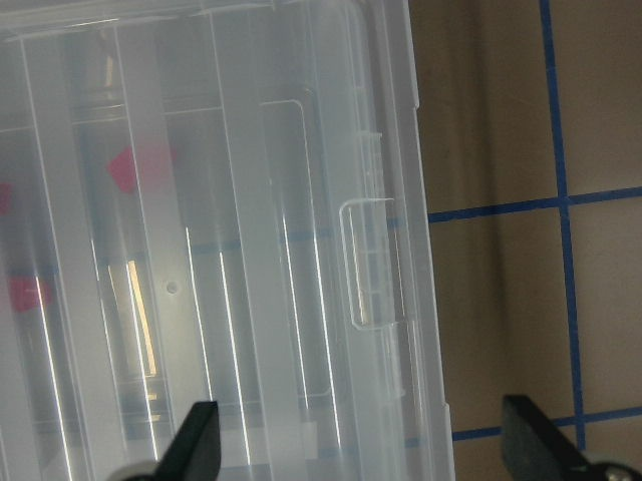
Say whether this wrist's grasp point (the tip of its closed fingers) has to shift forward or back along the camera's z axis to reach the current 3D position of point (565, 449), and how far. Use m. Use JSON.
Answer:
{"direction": "back", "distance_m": 0.046}

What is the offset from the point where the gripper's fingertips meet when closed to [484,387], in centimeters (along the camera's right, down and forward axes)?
(15.8, 10.2, 34.0)

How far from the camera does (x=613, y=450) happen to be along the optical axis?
0.509 metres

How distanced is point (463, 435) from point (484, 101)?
0.356 m

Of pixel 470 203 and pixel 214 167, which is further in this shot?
pixel 470 203

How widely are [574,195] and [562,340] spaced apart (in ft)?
0.507

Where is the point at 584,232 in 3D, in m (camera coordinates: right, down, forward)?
(0.271, -0.005, 0.487)

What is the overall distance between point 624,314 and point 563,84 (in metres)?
0.252

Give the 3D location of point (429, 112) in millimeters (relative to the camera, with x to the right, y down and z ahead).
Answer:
(105, -128, 475)

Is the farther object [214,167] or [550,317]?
[550,317]

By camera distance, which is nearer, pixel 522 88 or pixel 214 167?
pixel 214 167

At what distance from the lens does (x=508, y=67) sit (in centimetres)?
47.2

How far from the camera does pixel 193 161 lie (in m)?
0.413

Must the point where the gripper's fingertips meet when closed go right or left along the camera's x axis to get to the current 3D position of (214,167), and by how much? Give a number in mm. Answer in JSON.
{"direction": "left", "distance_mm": 112}

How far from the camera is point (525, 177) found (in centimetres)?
48.2

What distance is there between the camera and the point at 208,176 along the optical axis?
414mm

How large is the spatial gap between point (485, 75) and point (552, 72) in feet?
0.228

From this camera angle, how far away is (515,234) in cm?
48.6

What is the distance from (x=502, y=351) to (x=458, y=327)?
54mm

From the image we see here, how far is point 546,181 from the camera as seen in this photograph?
0.482 meters

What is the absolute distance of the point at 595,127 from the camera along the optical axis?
0.479 meters

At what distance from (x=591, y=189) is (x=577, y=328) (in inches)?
5.82

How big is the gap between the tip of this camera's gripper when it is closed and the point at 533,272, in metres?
0.390

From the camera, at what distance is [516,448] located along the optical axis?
0.445 ft

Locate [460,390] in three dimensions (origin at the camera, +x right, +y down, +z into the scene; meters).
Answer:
(0.144, 0.165, 0.499)
